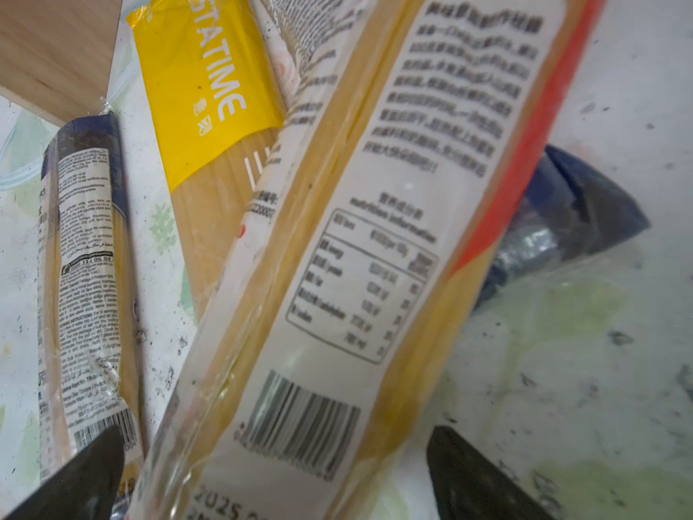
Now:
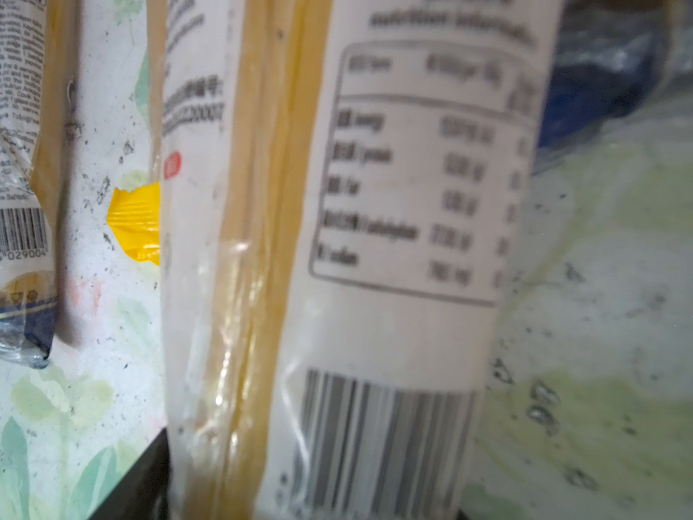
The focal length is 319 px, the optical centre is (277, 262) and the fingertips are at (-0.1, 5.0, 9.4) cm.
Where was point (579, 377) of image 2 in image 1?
[565, 464]
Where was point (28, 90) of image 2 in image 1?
[110, 325]
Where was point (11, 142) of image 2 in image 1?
[104, 366]
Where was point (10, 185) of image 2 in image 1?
[107, 398]
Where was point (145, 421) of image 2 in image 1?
out of view
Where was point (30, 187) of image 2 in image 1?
[120, 394]
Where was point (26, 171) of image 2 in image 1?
[116, 384]
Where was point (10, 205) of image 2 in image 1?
[108, 414]
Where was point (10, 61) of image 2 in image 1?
[97, 309]
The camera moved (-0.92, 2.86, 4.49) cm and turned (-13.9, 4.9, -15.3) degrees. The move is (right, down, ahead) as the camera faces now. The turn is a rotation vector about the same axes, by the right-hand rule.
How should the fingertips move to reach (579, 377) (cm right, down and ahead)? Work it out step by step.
Match in image 1: (565, 464)
Lens distortion: small
Corrected for the turn = (565, 464) rotated by (13.9, -4.9, 15.3) degrees = (446, 412)
Disparity in x = 446 − 579 = -133 px
Pixels from centre = 446 − 277 = 169 px
Depth = (focal length × move right − pixels from centre × move ahead) ÷ disparity = (319 × (-0.92) − 169 × 4.49) ÷ (-133) = (-293.48 − 758.81) ÷ (-133) = -1052.29 ÷ (-133) = 7.9 cm
Right of the camera ≈ 7.5 cm
Down from the camera ≈ 2.6 cm
From the fingertips = (right, down, depth) − fingertips = (7.5, 2.6, 7.9) − (-0.1, 5.0, 9.4) = (7.6, -2.4, -1.5) cm
Would closing now pinch that exact spot? no
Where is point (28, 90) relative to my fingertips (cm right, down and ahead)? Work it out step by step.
Match in image 1: (110, 325)
Lens distortion: small, but non-square pixels can throw off triangulation
Estimated depth ≈ 13.4 cm
Right of the camera ≈ -10.5 cm
Down from the camera ≈ -6.8 cm
From the fingertips = (right, down, depth) − fingertips = (-10.5, -6.8, 13.4) − (-0.1, 5.0, 9.4) = (-10.4, -11.8, 4.0) cm
Would closing now pinch that exact spot? no
